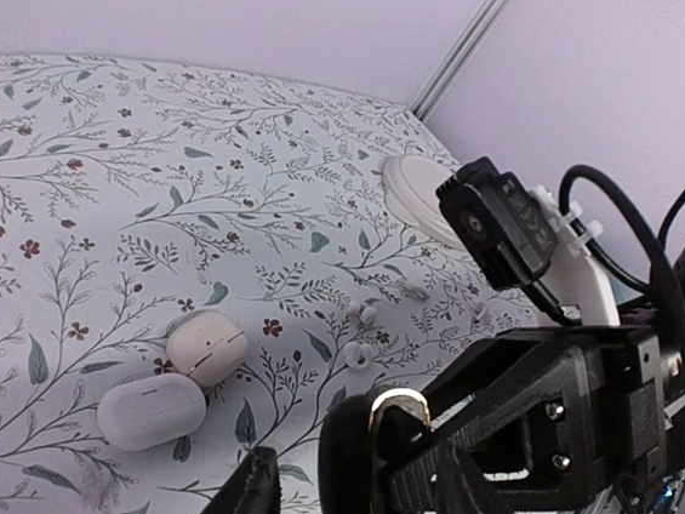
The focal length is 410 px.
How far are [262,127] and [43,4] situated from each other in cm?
33.6

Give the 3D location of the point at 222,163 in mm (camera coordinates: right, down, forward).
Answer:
(-127, -99, 418)

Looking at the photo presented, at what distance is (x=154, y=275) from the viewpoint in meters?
0.29

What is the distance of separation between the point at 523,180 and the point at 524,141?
0.07m

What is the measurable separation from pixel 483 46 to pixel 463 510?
2.899 ft

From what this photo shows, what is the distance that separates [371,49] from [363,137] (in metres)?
0.20

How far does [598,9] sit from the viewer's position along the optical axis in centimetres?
55.7

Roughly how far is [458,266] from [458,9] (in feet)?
1.76

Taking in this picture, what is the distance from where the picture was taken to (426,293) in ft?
1.43

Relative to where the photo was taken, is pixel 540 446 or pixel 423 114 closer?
pixel 540 446

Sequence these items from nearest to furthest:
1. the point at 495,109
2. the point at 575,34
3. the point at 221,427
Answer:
the point at 221,427 < the point at 575,34 < the point at 495,109

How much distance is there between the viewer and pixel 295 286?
13.96 inches

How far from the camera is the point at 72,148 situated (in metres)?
0.32

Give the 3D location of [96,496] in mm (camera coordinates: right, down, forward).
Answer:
(-136, 131, 174)

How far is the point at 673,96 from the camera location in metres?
0.49

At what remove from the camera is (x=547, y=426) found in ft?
0.41

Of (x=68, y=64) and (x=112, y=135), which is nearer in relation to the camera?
(x=112, y=135)

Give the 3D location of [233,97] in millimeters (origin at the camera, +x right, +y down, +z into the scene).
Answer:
(-149, -216, 521)

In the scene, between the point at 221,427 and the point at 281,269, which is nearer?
the point at 221,427

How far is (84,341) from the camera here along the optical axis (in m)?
0.23

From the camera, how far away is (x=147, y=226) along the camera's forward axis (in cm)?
31.6

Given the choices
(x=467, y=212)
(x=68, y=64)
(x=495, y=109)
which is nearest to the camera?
(x=467, y=212)

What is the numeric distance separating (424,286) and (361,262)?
0.262ft
